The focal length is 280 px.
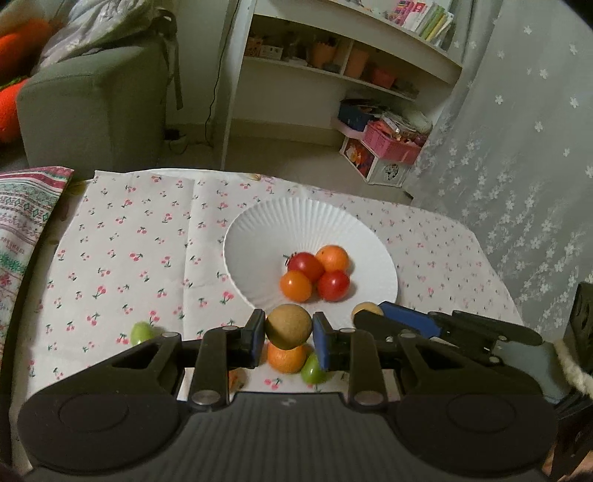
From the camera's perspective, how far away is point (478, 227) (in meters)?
0.85

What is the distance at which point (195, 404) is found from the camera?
5.7 centimetres

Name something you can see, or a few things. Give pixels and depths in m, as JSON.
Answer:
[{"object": "white plate", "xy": [259, 237], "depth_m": 0.338}]

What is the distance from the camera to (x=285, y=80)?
1127mm

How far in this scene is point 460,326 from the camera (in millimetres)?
177

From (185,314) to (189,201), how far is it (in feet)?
0.62

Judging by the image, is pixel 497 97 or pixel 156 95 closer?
pixel 156 95

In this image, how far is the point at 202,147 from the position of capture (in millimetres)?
1157

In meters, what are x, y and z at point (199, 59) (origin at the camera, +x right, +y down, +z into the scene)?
(-0.369, -0.811, 0.894)

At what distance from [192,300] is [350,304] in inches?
6.95

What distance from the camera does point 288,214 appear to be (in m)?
0.37

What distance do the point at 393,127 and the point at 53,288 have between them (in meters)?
1.28

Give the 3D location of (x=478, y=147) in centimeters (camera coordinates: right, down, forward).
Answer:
(71.6, -40.3, 79.9)

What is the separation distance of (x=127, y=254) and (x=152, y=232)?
1.90 inches

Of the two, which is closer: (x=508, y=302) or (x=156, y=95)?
(x=508, y=302)

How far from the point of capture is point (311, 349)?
27.9 cm

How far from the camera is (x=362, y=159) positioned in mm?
1290

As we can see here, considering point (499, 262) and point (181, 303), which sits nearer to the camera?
point (181, 303)
